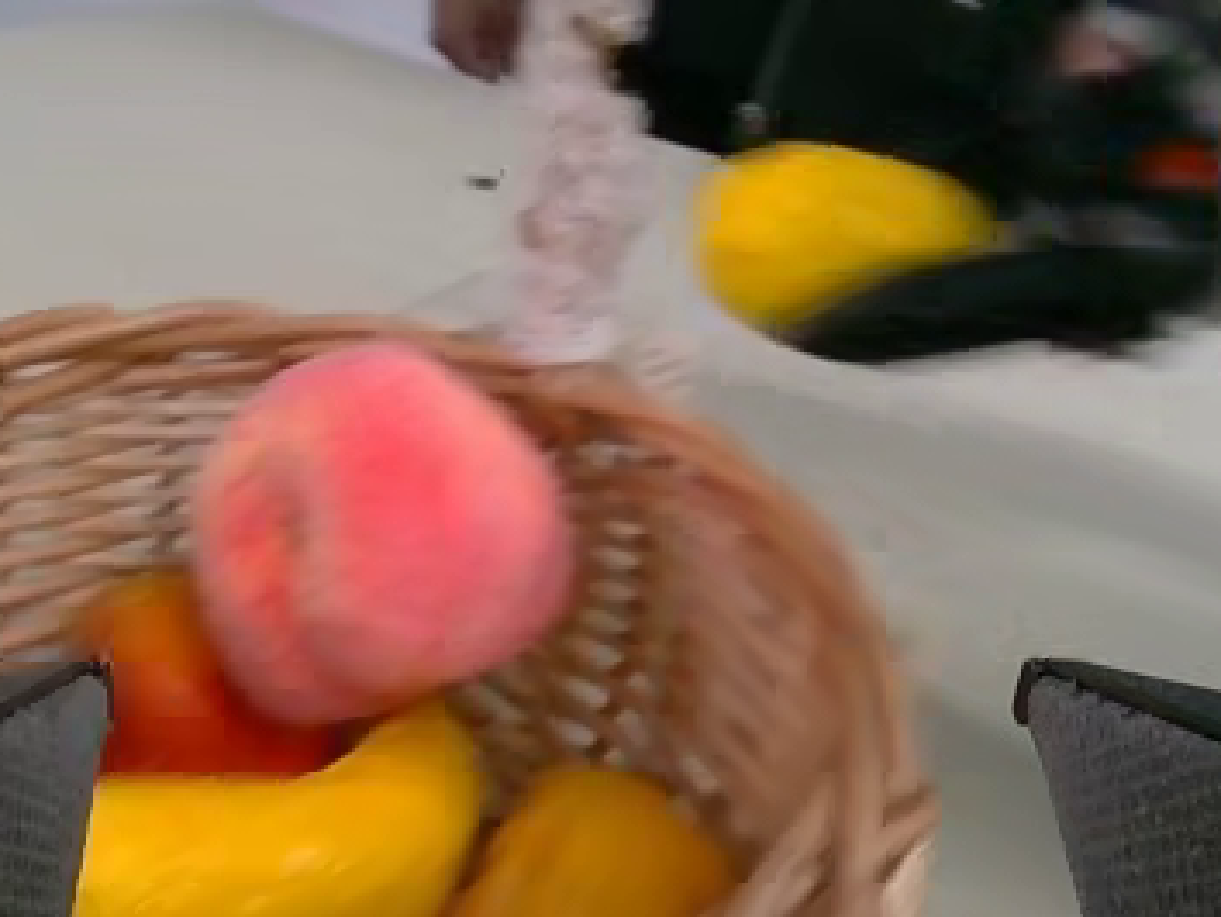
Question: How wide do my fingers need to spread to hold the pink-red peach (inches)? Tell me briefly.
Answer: 2.5 in

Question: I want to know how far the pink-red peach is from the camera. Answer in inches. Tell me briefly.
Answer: I'd estimate 8.6 in.

